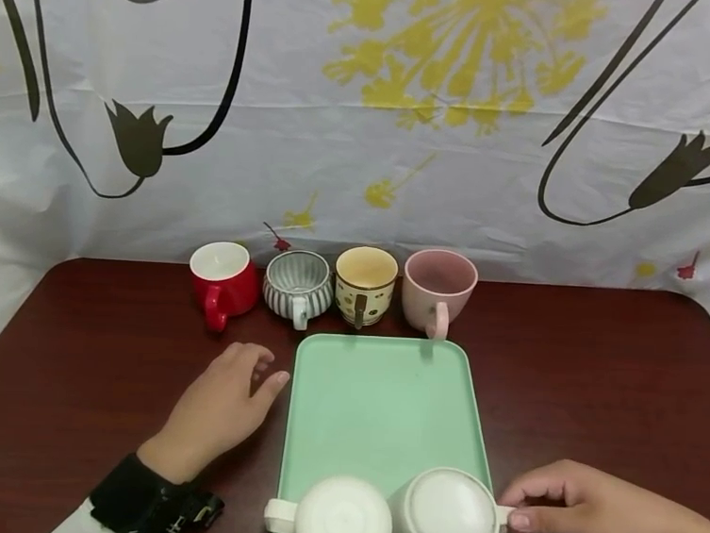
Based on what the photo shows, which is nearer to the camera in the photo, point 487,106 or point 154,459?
point 154,459

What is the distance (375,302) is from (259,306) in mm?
181

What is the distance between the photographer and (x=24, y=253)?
0.591 metres

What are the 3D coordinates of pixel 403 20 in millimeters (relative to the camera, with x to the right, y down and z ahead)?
(43, -243, 410)

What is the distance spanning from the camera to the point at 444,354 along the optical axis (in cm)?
57.9

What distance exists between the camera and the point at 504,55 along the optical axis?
1.447 feet

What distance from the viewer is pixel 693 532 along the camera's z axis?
0.334 metres

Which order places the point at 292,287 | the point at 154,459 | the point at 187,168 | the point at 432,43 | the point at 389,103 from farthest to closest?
the point at 292,287 → the point at 187,168 → the point at 389,103 → the point at 432,43 → the point at 154,459

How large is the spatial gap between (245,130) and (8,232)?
35.6 cm

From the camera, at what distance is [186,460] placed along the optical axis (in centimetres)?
36.0

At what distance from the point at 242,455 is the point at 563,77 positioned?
54.4 cm

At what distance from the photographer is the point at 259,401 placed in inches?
16.82

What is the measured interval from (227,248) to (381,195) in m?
0.218

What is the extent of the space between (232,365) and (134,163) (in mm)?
296

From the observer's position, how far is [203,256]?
22.97 inches

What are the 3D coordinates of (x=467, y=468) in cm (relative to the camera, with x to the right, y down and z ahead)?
(11.9, 23.8, 46.4)

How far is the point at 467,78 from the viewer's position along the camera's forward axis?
45.9 centimetres

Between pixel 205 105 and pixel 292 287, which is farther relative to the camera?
pixel 292 287

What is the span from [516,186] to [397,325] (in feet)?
0.855

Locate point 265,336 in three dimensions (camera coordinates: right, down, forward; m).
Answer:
(-0.121, 0.105, 0.585)

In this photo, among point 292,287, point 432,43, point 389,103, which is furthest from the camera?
point 292,287

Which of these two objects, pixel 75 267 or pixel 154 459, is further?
pixel 75 267

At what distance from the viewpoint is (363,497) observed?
349 mm
